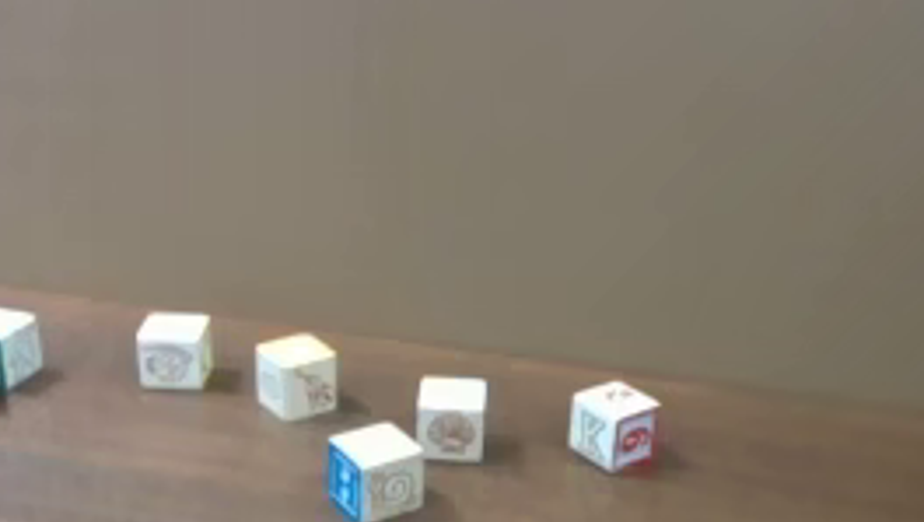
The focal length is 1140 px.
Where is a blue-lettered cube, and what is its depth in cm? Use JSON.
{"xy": [376, 464], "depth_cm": 46.6}
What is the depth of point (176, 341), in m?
0.56
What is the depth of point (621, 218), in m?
0.60
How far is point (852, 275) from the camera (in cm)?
59.4
